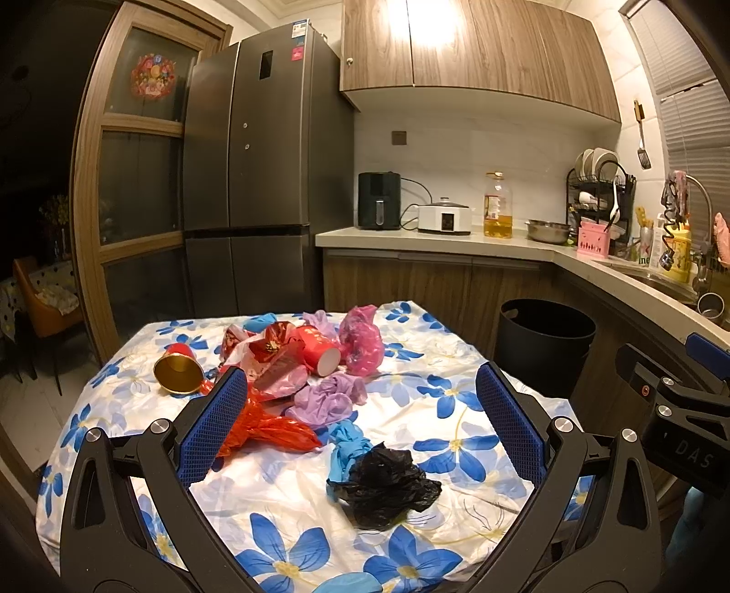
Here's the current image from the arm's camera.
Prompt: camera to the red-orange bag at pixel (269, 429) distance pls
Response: 26.5 cm

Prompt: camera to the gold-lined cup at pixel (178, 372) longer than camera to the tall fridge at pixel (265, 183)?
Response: Nope

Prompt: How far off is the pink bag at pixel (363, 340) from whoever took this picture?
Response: 42.6 cm

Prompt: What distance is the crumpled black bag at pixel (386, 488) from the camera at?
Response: 20.5 cm

